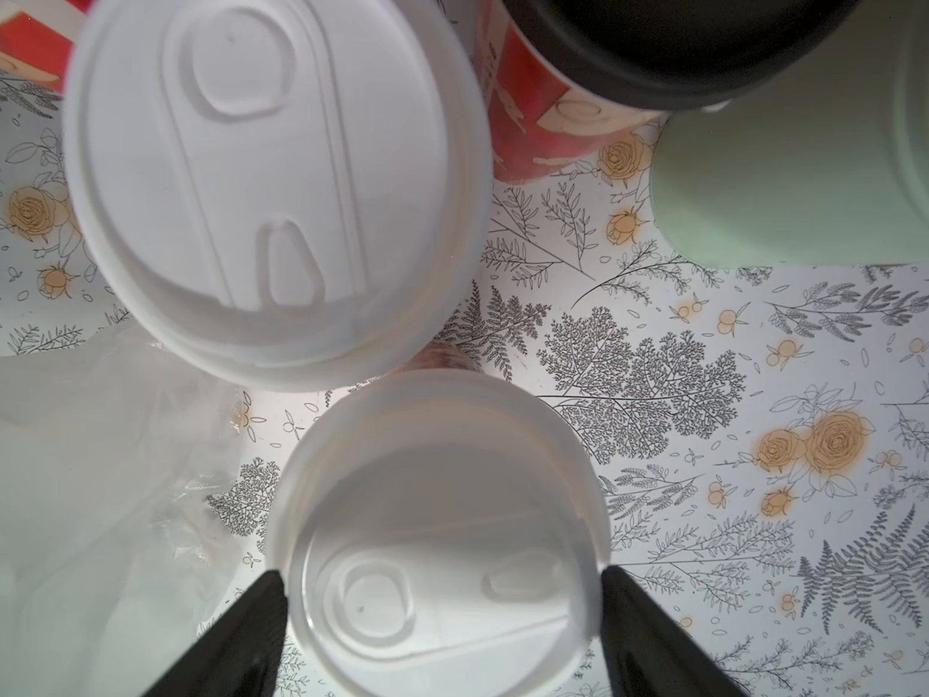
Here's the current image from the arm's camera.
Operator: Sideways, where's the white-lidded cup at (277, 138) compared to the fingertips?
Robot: left: 30mm
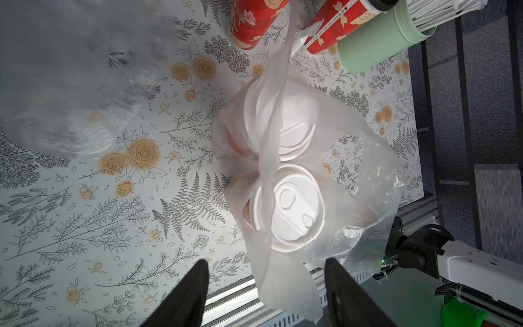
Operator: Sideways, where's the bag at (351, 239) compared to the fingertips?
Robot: right: 96mm
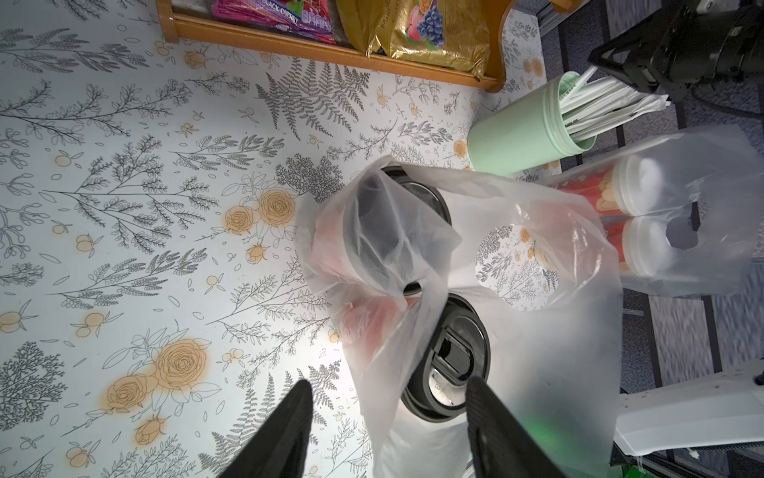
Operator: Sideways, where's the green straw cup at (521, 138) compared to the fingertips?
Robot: right: 199mm
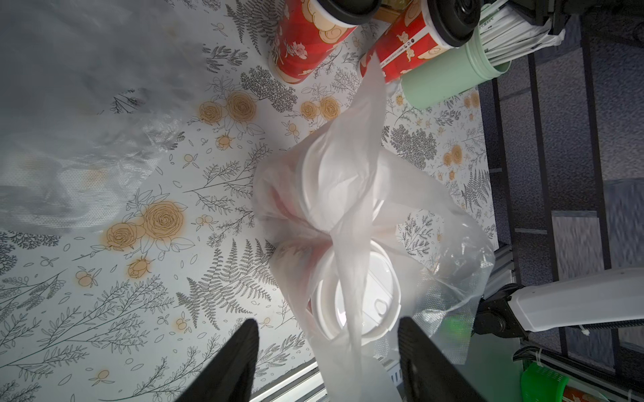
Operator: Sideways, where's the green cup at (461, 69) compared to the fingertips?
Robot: right: 230mm
